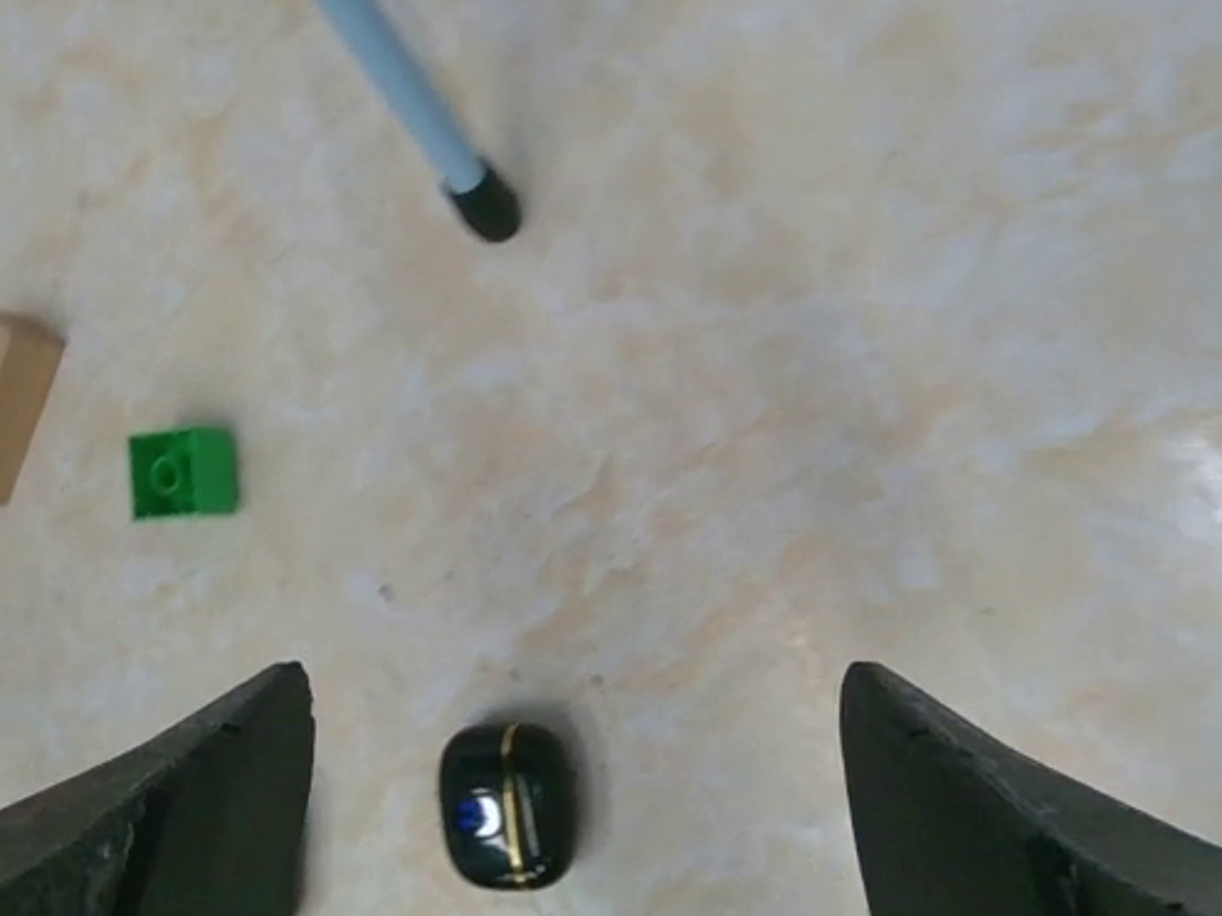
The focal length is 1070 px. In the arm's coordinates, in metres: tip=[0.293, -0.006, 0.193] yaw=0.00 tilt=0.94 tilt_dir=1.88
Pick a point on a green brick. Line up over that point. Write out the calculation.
Green brick: at (186, 482)
Going straight down, the gripper lands at: (827, 609)
Error right in the picture ≈ -0.223 m
Error up in the picture ≈ 0.041 m
Picture right, in the arm's axes = (cos(yaw), sin(yaw)) = (cos(0.00), sin(0.00)) = (1.000, 0.000)
Picture up, in the arm's axes = (-sin(yaw), cos(yaw)) = (0.000, 1.000)
Move = error right * picture right + error up * picture up = -0.223 * (1.000, 0.000) + 0.041 * (0.000, 1.000) = (-0.223, 0.041) m
New position = tip + move = (0.293, -0.006) + (-0.223, 0.041) = (0.070, 0.035) m
Length of the move = sqrt((-0.223)^2 + 0.041^2) = 0.227 m
Lined up already (within 0.02 m)? 0.227 >= 0.02, so no
